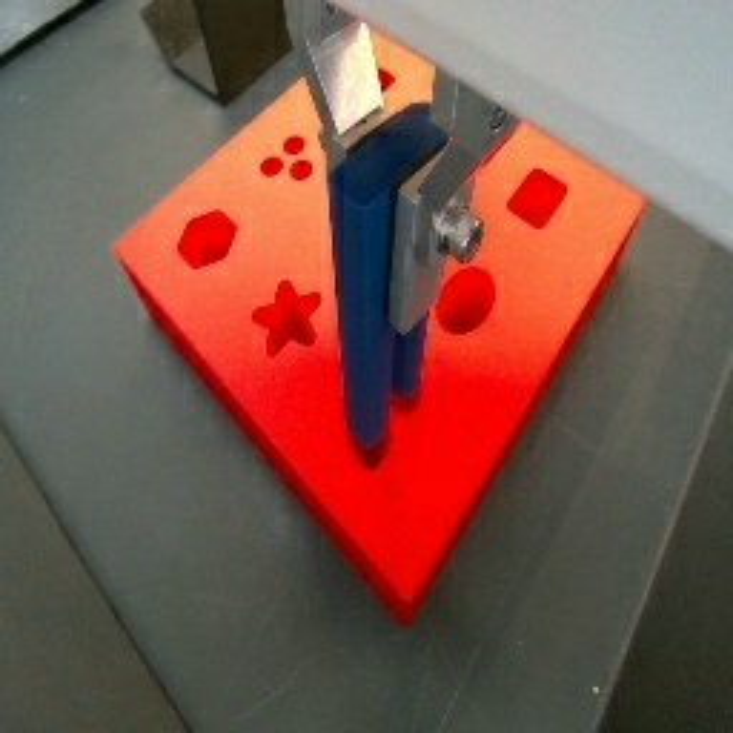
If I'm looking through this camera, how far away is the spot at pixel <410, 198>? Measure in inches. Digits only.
4.3
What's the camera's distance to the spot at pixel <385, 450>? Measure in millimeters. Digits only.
207
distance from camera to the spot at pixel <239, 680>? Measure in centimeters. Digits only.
21.4
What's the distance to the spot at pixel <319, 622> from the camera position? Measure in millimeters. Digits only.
222
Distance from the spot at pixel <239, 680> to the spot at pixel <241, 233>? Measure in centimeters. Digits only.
18.0
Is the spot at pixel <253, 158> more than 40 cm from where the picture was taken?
No
